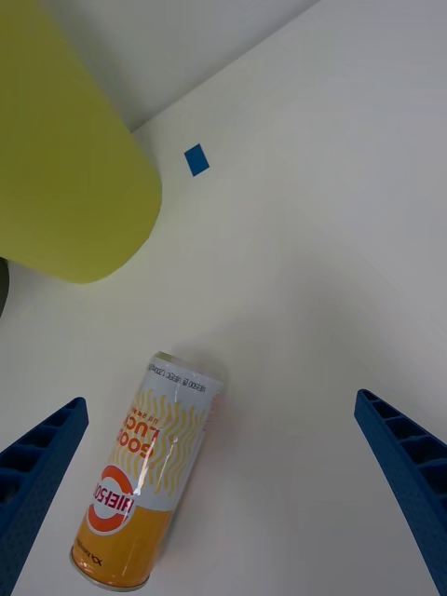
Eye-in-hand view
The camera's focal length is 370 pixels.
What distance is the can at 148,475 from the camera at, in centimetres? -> 21.6 centimetres
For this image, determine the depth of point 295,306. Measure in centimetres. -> 26.7 centimetres
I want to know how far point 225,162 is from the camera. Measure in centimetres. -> 34.7 centimetres
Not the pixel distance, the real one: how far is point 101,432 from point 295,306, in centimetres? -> 18.3 centimetres
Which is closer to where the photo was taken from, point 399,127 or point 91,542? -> point 91,542
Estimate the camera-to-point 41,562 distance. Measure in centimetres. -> 27.3 centimetres
